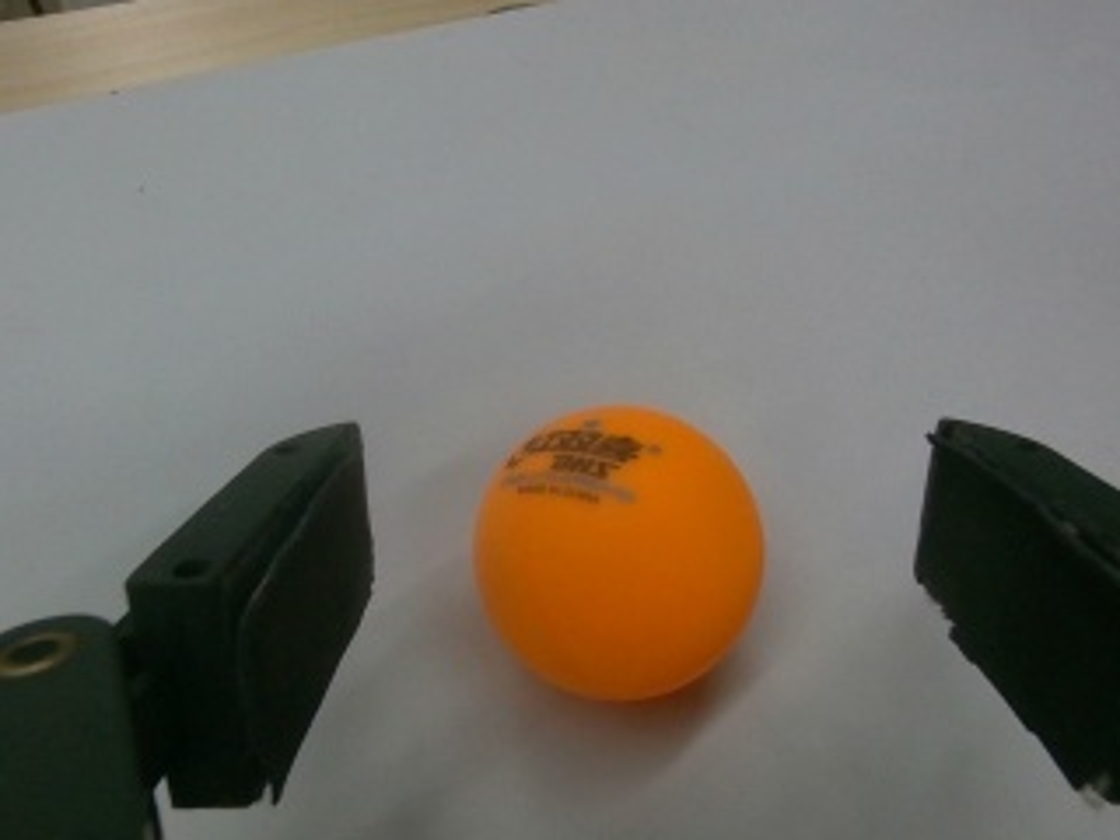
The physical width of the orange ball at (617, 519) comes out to 4 centimeters.
